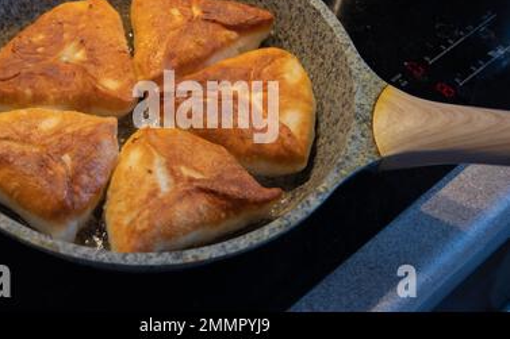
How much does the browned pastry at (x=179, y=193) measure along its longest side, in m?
0.102 metres
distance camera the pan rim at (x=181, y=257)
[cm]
57.7 centimetres
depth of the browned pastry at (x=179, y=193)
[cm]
62.2 centimetres
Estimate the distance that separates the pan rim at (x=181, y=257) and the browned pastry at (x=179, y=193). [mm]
55 millimetres
